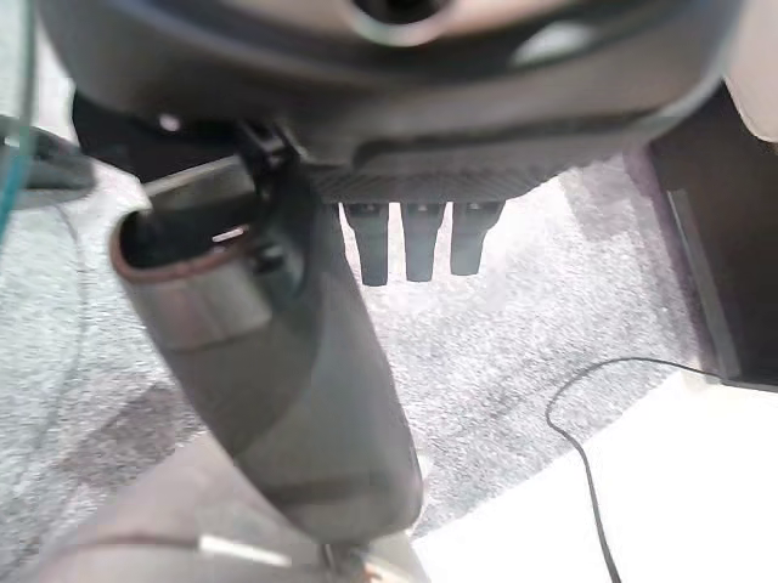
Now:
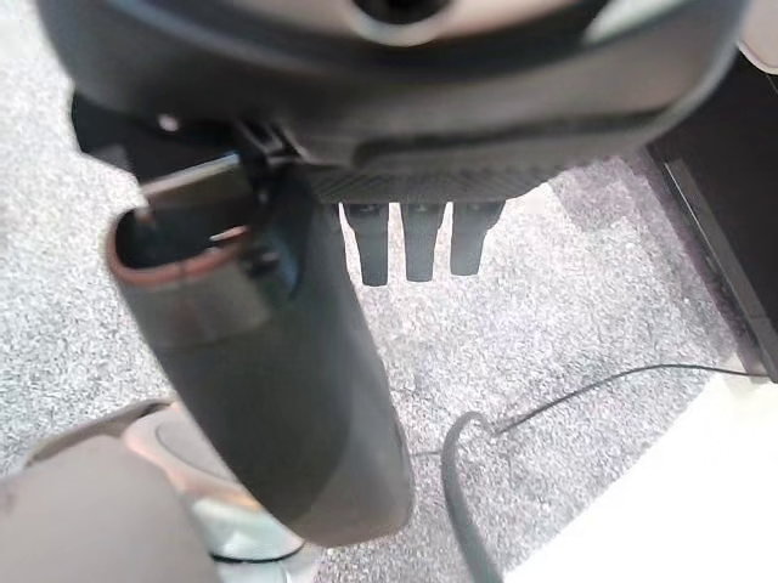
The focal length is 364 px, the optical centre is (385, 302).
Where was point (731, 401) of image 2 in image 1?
[685, 395]
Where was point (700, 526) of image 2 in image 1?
[641, 489]
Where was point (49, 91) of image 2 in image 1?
hidden
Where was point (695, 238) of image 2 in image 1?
[682, 257]
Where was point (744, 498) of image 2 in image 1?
[681, 473]
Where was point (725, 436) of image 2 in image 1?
[674, 422]
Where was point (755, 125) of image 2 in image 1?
[748, 171]
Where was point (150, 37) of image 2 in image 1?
on the gripper
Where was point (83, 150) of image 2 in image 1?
on the gripper
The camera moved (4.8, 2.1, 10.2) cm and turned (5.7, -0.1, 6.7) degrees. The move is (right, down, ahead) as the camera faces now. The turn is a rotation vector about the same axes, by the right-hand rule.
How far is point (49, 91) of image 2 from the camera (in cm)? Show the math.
In image 1: hidden, so can't triangulate
Estimated depth ≈ 46.3 cm
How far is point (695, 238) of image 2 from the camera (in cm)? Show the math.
In image 1: (682, 257)
Lens distortion: small
Corrected for the turn = (682, 257) rotated by (-5.7, 0.1, -6.7) degrees = (674, 259)
Parallax in x = 674 - 695 = -21 px
Pixels from centre = 674 - 385 = 289 px
Depth = (focal length × move right - pixels from centre × move ahead) / parallax = (364 × 4.8 - 289 × 10.2) / (-21) = (1747.2 - 2947.8) / (-21) = -1200.6 / (-21) = 57.2 cm
